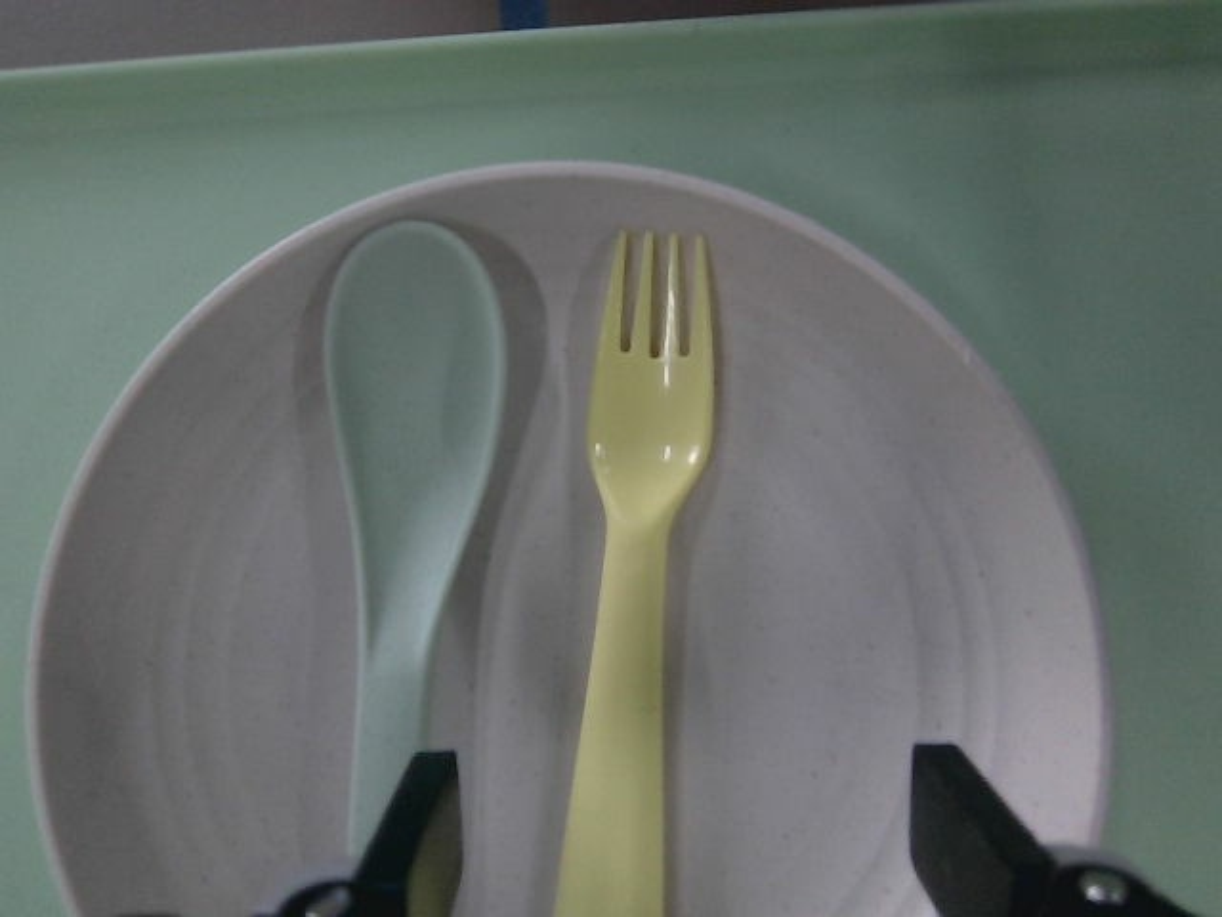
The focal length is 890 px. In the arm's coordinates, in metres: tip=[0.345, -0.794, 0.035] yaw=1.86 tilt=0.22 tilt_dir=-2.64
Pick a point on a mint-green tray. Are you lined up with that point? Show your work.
Mint-green tray: pixel (1020, 157)
Spot straight below the gripper: (679, 753)
Gap right in the image ≈ 0.075 m
Gap up in the image ≈ 0.123 m
Image right, in the arm's axes = (cos(yaw), sin(yaw)) = (cos(1.86), sin(1.86)) = (-0.285, 0.958)
Image up, in the arm's axes = (-sin(yaw), cos(yaw)) = (-0.958, -0.285)
Move = gap right × image right + gap up × image up = 0.075 × (-0.285, 0.958) + 0.123 × (-0.958, -0.285) = (-0.139, 0.037) m
Target = tip + move = (0.345, -0.794) + (-0.139, 0.037) = (0.206, -0.757) m
Distance to move = √((-0.139)² + 0.037²) = 0.144 m
Lined up (within 0.02 m)? 0.144 ≥ 0.02, so no
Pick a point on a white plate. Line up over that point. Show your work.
White plate: pixel (881, 581)
Spot straight below the gripper: (679, 753)
Gap right in the image ≈ 0.042 m
Gap up in the image ≈ 0.035 m
Image right, in the arm's axes = (cos(yaw), sin(yaw)) = (cos(1.86), sin(1.86)) = (-0.285, 0.958)
Image up, in the arm's axes = (-sin(yaw), cos(yaw)) = (-0.958, -0.285)
Move = gap right × image right + gap up × image up = 0.042 × (-0.285, 0.958) + 0.035 × (-0.958, -0.285) = (-0.046, 0.030) m
Target = tip + move = (0.345, -0.794) + (-0.046, 0.030) = (0.299, -0.764) m
Distance to move = √((-0.046)² + 0.030²) = 0.055 m
Lined up already (within 0.02 m)? 0.055 ≥ 0.02, so no
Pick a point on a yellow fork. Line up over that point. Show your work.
Yellow fork: pixel (652, 400)
Spot straight below the gripper: (679, 753)
Gap right in the image ≈ -0.004 m
Gap up in the image ≈ 0.072 m
Image right, in the arm's axes = (cos(yaw), sin(yaw)) = (cos(1.86), sin(1.86)) = (-0.285, 0.958)
Image up, in the arm's axes = (-sin(yaw), cos(yaw)) = (-0.958, -0.285)
Move = gap right × image right + gap up × image up = -0.004 × (-0.285, 0.958) + 0.072 × (-0.958, -0.285) = (-0.068, -0.024) m
Target = tip + move = (0.345, -0.794) + (-0.068, -0.024) = (0.277, -0.818) m
Distance to move = √((-0.068)² + (-0.024)²) = 0.072 m
Lined up already (within 0.02 m)? 0.072 ≥ 0.02, so no
